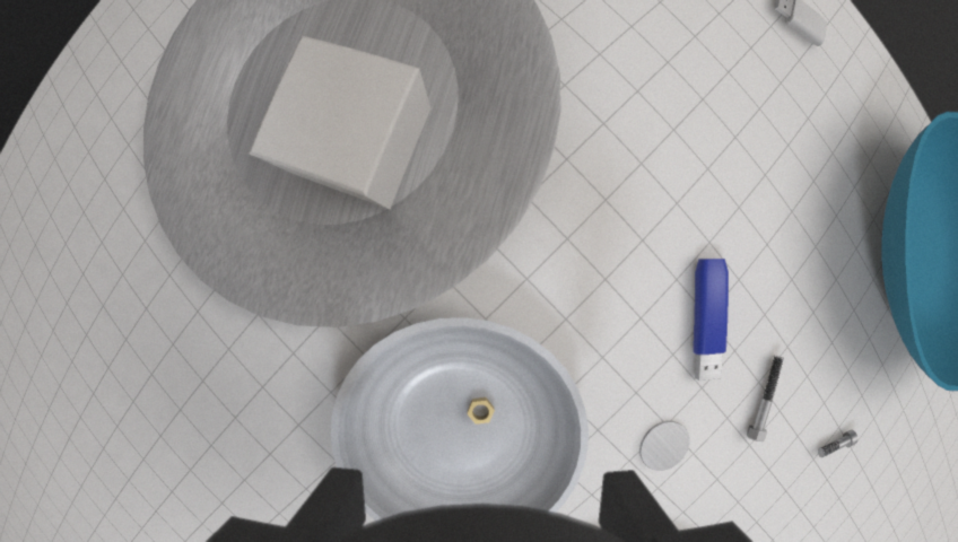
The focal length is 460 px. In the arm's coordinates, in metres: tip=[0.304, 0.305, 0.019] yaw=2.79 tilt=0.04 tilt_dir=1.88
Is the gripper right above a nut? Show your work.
Nut: pixel (480, 418)
Where the gripper would land: (479, 435)
Gap right in the image ≈ 0.000 m
Gap up in the image ≈ 0.009 m
Image right, in the arm's axes = (cos(yaw), sin(yaw)) = (cos(2.79), sin(2.79)) = (-0.939, 0.344)
Image up, in the arm's axes = (-sin(yaw), cos(yaw)) = (-0.344, -0.939)
Move = gap right × image right + gap up × image up = 0.000 × (-0.939, 0.344) + 0.009 × (-0.344, -0.939) = (-0.003, -0.008) m
Goal = tip + move = (0.304, 0.305) + (-0.003, -0.008) = (0.301, 0.297) m
Distance to move = √((-0.003)² + (-0.008)²) = 0.009 m
Lined up (within 0.02 m)? 0.009 < 0.02, so yes
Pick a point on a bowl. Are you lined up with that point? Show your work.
Bowl: pixel (433, 428)
Where the gripper would land: (479, 435)
Gap right in the image ≈ -0.020 m
Gap up in the image ≈ 0.003 m
Image right, in the arm's axes = (cos(yaw), sin(yaw)) = (cos(2.79), sin(2.79)) = (-0.939, 0.344)
Image up, in the arm's axes = (-sin(yaw), cos(yaw)) = (-0.344, -0.939)
Move = gap right × image right + gap up × image up = -0.020 × (-0.939, 0.344) + 0.003 × (-0.344, -0.939) = (0.018, -0.010) m
Goal = tip + move = (0.304, 0.305) + (0.018, -0.010) = (0.322, 0.295) m
Distance to move = √(0.018² + (-0.010)²) = 0.021 m
Lined up (within 0.02 m)? 0.021 ≥ 0.02, so no
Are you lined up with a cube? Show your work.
Cube: pixel (345, 120)
Where the gripper would land: (479, 435)
Gap right in the image ≈ -0.044 m
Gap up in the image ≈ 0.117 m
Image right, in the arm's axes = (cos(yaw), sin(yaw)) = (cos(2.79), sin(2.79)) = (-0.939, 0.344)
Image up, in the arm's axes = (-sin(yaw), cos(yaw)) = (-0.344, -0.939)
Move = gap right × image right + gap up × image up = -0.044 × (-0.939, 0.344) + 0.117 × (-0.344, -0.939) = (0.001, -0.125) m
Goal = tip + move = (0.304, 0.305) + (0.001, -0.125) = (0.305, 0.180) m
Distance to move = √(0.001² + (-0.125)²) = 0.125 m
Lined up (within 0.02 m)? 0.125 ≥ 0.02, so no
